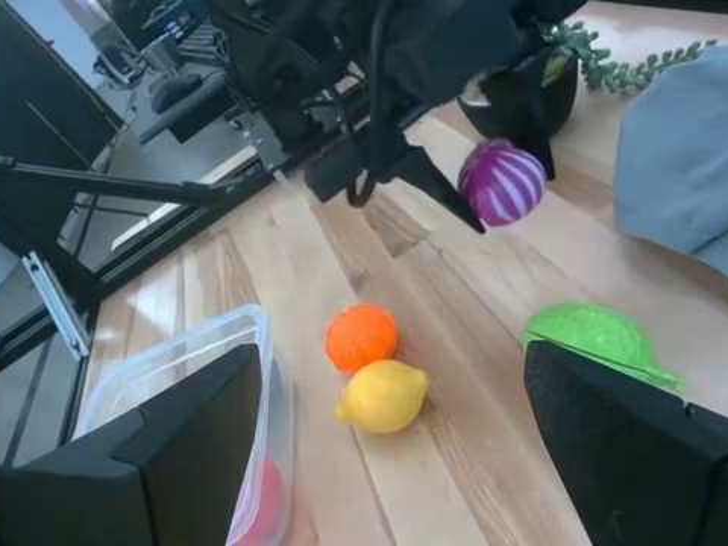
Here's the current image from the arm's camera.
Camera-to-vegetable located at x=501, y=182 range?
28.8cm
Camera-to-spot at pixel x=605, y=516 range?
8.0cm
Camera-to-spot at pixel x=222, y=284 range?
54.6cm
Camera-to-spot at pixel x=592, y=284 range?
31.9cm
Camera-to-spot at pixel x=458, y=520 range?
26.0cm
Camera-to-spot at pixel x=59, y=314 range?
59.9cm
Any idea how far the vegetable located at x=501, y=182 is from the spot at pixel x=589, y=267?
9.5cm
